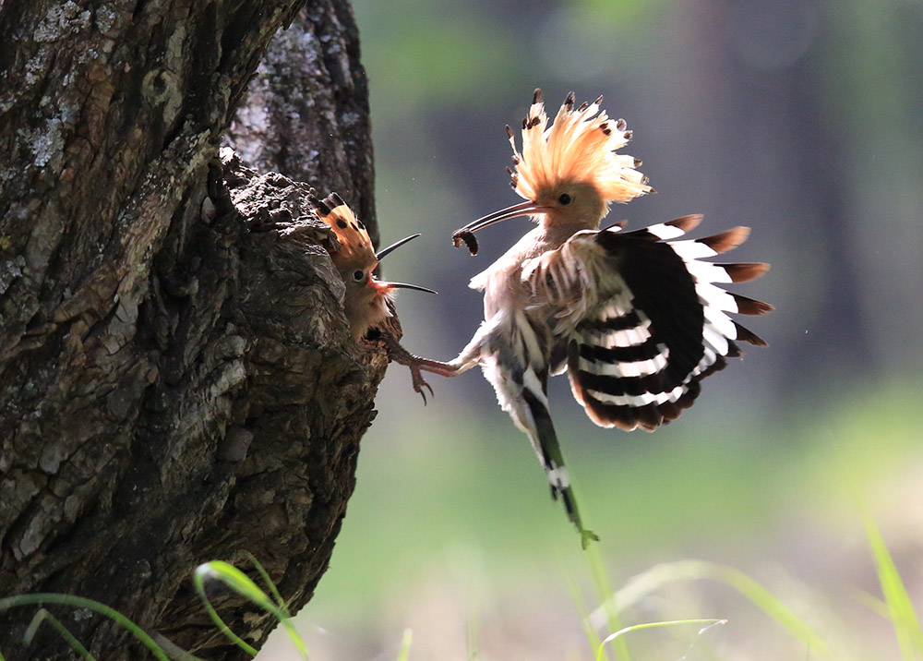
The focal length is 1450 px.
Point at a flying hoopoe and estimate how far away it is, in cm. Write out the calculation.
Location: (598, 293)
Endpoints: (572, 93), (594, 536)
Apparent size = sqrt((594 - 572)^2 + (536 - 93)^2) = 444 px
Physical size ≈ 22.5 cm
Depth = focal length * physical size / apparent size = 1450 * 22.5 / 444 = 73.5 cm
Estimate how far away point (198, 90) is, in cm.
60.1
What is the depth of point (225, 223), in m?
0.627
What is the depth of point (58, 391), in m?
0.569
